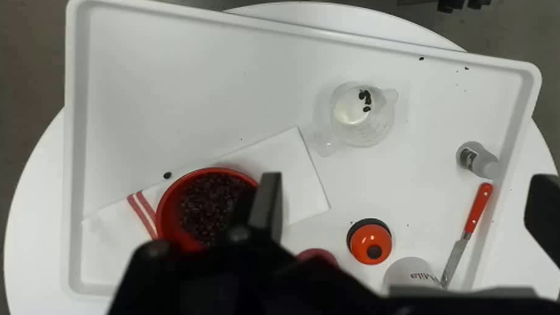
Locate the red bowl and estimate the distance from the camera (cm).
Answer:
(165, 216), 65.7 cm

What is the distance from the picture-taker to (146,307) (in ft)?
0.31

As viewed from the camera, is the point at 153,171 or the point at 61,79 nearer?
the point at 153,171

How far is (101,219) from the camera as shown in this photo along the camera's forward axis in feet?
2.31

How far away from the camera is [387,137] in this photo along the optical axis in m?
0.67

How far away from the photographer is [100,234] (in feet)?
2.33

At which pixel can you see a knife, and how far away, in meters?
(474,216), 0.700 meters

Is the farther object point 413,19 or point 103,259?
point 413,19

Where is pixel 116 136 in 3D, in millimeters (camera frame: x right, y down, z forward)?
(-235, -30, 670)

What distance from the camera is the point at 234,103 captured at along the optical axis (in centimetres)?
65.8

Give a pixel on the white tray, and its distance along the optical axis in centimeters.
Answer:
(181,65), 64.2 centimeters

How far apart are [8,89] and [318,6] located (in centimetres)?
118.8

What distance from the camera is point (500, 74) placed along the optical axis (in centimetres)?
63.9

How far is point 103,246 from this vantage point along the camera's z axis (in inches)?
28.16

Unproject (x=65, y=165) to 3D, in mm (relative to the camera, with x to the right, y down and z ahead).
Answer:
(-298, 10, 656)

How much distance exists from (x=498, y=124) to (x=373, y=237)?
0.856ft

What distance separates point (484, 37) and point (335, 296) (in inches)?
58.69

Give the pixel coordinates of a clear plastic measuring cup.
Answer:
(378, 129)

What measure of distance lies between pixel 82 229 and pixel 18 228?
0.10 metres

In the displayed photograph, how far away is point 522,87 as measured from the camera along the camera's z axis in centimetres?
63.9
